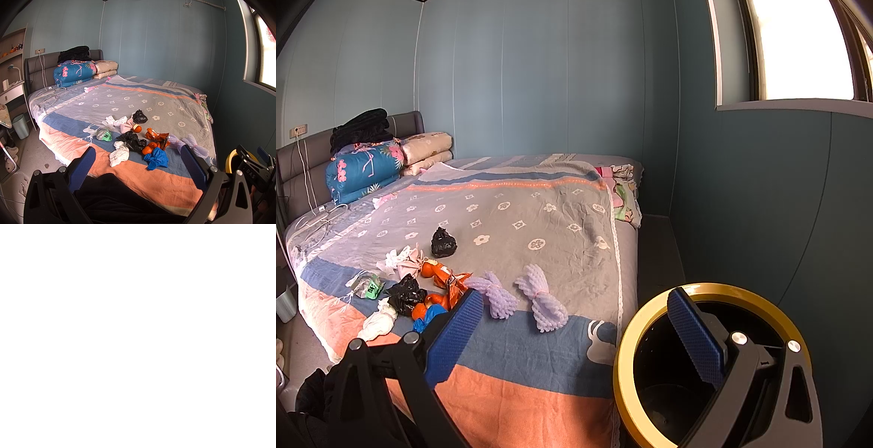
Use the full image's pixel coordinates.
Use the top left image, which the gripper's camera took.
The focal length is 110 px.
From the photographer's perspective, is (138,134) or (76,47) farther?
(76,47)

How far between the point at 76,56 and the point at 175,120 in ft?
5.379

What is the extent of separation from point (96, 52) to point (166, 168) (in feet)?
8.839

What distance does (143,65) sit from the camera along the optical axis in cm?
189.2

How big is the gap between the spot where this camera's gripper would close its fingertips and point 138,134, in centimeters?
36.8

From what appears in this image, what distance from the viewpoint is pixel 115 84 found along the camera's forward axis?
1164mm

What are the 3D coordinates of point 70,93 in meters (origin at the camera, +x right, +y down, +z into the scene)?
(-0.773, -0.264, 1.006)

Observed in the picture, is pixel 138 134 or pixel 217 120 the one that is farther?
pixel 217 120

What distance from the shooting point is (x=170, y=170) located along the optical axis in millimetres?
317

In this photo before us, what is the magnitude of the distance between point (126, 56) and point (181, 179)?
7.456 ft

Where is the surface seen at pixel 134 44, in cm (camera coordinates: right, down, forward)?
(-7.1, -144.2, 175.8)

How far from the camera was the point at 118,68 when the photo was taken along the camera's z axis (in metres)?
2.177

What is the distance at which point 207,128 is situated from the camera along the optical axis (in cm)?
51.9

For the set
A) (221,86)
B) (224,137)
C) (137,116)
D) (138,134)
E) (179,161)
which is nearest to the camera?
(179,161)

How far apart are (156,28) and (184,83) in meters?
1.167

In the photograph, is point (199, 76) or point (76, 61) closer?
point (76, 61)

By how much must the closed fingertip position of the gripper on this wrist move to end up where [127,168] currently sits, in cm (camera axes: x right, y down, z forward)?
(-3.6, 13.3, 18.0)

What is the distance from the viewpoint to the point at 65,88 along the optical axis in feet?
3.898

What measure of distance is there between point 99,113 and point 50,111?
1.489ft

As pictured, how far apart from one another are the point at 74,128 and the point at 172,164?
0.494m

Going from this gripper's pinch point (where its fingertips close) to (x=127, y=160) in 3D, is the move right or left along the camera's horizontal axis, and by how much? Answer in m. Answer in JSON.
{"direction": "left", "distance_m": 0.035}

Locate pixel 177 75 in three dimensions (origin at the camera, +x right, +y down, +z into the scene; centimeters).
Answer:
(69.3, -73.7, 167.5)

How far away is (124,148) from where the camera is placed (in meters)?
0.372

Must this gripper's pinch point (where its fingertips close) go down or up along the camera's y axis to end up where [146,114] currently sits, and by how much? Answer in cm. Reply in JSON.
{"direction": "up", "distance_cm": 4.6}

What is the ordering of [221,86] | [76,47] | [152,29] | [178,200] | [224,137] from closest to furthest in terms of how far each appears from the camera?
[178,200], [224,137], [76,47], [221,86], [152,29]

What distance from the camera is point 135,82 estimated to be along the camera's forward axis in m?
1.197

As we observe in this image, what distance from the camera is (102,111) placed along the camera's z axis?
26.38 inches
